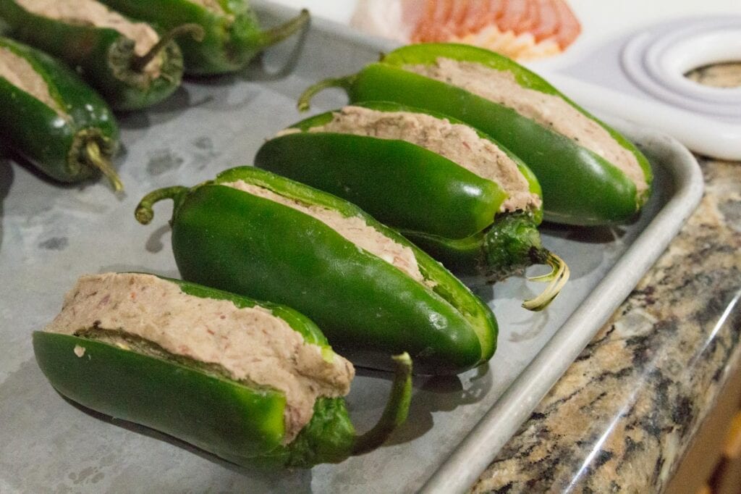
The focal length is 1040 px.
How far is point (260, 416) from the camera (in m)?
0.23
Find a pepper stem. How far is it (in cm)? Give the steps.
Position in the image: (391, 408)
Endpoints: (361, 454), (411, 359)
Span in the image = sqrt((411 - 361)^2 + (454 - 359)^2) = 107 px
Physical span: about 2.3 cm
Depth = focal length * physical span / span in the image = 1040 * 2.3 / 107 = 22.4 cm
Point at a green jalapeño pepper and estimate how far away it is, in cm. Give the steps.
Position in the image: (211, 371)
Endpoints: (36, 332), (398, 424)
Span in the image = sqrt((398 - 36)^2 + (424 - 332)^2) = 374 px
Physical span: about 8.6 cm
Depth = focal length * physical span / span in the image = 1040 * 8.6 / 374 = 23.9 cm
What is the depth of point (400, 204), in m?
0.29
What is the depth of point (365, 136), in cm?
29.7
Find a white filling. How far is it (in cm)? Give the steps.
Position in the image: (210, 337)
Endpoints: (74, 288), (347, 387)
Span in the image = sqrt((347 - 74)^2 + (387 - 288)^2) = 290 px
Physical span: about 6.8 cm
Depth = focal length * physical span / span in the image = 1040 * 6.8 / 290 = 24.4 cm
